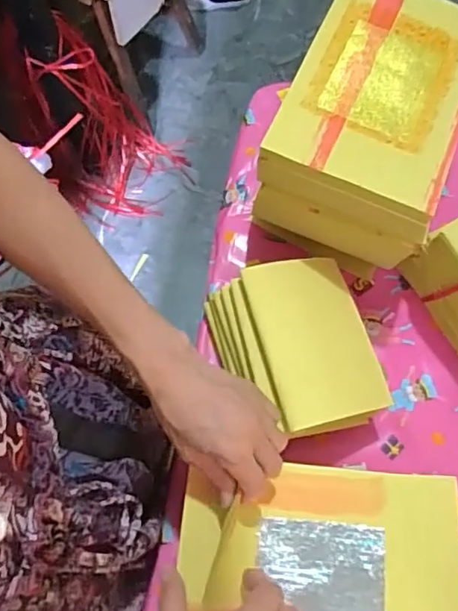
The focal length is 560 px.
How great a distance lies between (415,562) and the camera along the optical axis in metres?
0.481

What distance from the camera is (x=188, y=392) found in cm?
43.3

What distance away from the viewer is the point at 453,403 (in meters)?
0.614

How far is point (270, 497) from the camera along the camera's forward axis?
503mm

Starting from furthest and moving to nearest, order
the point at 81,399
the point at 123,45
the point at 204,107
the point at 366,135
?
the point at 204,107
the point at 123,45
the point at 366,135
the point at 81,399

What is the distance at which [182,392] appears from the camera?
432 mm

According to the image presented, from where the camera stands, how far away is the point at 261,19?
171.0 cm

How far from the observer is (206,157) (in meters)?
1.555

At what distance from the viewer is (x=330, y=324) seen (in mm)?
557

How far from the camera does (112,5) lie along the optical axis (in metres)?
1.175

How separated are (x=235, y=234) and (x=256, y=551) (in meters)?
0.348

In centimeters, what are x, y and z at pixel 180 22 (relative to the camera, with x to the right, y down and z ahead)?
(-14.0, -81.9, 157.1)

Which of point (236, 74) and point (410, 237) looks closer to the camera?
point (410, 237)

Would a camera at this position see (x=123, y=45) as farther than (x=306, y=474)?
Yes

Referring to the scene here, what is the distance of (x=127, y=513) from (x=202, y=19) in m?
1.641

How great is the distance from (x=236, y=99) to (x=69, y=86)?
1.925 ft

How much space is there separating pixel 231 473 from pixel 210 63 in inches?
58.43

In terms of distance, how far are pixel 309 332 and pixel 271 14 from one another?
149.0 centimetres

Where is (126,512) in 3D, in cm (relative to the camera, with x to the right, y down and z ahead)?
(-8.1, 16.3, 45.8)

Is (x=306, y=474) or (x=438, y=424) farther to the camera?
(x=438, y=424)

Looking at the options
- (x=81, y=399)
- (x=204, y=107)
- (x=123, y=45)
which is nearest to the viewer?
(x=81, y=399)

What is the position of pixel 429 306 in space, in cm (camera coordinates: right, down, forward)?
(22.3, 0.0, 62.4)

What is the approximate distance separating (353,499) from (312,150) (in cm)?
30.8
